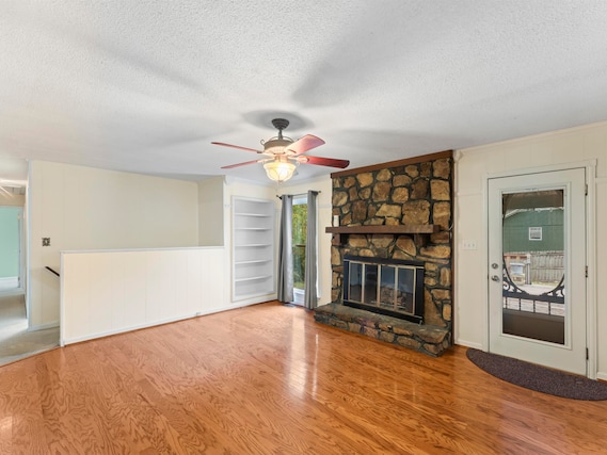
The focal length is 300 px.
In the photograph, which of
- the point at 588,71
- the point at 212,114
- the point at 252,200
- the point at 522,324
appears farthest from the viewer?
the point at 252,200

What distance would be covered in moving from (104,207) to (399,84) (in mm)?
5119

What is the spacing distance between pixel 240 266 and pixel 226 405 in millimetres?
3616

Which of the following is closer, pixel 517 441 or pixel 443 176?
pixel 517 441

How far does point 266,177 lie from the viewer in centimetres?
559

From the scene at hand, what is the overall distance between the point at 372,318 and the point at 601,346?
92.6 inches

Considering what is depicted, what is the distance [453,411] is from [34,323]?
5.57 meters

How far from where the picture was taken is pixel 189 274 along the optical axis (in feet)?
16.7

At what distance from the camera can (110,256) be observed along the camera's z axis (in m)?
4.29

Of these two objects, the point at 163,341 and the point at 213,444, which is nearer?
the point at 213,444

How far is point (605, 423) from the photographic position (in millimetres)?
2132

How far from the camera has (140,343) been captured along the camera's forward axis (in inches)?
155

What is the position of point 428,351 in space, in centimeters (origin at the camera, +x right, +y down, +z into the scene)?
(147, 145, 341)

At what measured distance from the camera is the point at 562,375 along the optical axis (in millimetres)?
2848

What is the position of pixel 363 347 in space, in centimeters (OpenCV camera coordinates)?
(75, 150, 366)

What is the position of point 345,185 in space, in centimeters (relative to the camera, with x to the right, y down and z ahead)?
(72, -71, 499)

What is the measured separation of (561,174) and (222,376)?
4070mm

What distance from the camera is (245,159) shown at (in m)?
4.28

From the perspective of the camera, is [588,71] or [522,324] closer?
[588,71]

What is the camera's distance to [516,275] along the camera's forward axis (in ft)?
10.7

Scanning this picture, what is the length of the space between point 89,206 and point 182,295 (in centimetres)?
211

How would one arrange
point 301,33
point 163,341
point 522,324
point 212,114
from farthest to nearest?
point 163,341, point 522,324, point 212,114, point 301,33

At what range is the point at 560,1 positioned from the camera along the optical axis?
4.34 feet
